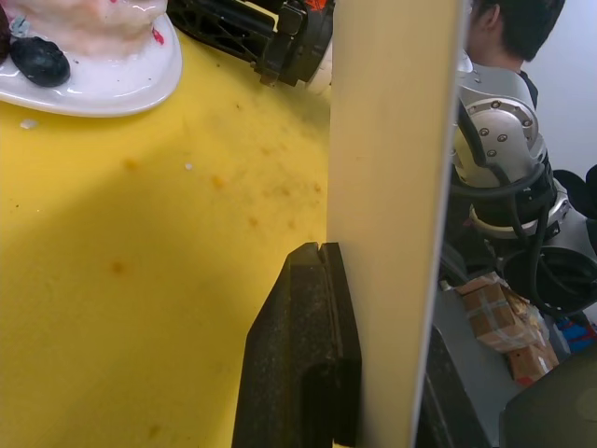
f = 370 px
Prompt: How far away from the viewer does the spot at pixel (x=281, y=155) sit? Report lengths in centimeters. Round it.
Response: It's roughly 21 centimeters from the lens.

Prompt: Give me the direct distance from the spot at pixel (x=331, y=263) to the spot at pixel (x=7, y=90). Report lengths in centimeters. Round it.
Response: About 11 centimeters.

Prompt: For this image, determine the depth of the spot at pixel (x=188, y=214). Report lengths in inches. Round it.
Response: 6 inches, roughly.

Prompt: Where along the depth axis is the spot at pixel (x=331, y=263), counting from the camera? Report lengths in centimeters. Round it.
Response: It's roughly 7 centimeters from the lens.

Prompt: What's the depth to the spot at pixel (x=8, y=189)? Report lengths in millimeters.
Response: Estimated at 109 millimeters.

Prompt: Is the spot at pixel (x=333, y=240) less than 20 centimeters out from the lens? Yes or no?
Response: yes

